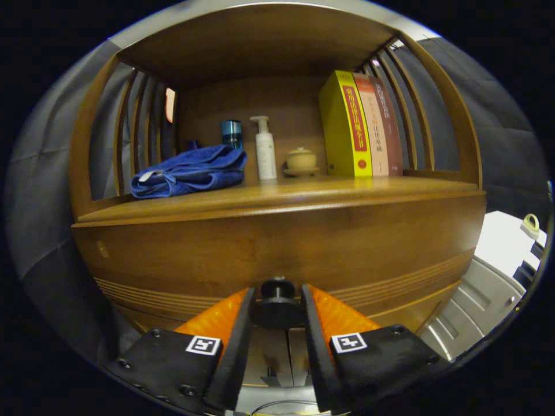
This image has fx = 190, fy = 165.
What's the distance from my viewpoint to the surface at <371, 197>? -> The surface at <371, 197> sits about 130mm away.
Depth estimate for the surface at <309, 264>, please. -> I'd estimate 138mm.
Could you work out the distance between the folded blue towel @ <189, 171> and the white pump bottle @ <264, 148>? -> About 276mm, straight-line.
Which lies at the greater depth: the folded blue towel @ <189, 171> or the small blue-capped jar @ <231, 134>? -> The small blue-capped jar, it's more distant.
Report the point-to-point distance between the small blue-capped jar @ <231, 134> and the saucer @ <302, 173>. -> roughly 209mm
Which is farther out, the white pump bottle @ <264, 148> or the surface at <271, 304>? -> The white pump bottle @ <264, 148> is further.
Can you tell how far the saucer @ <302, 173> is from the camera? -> 439mm or so.
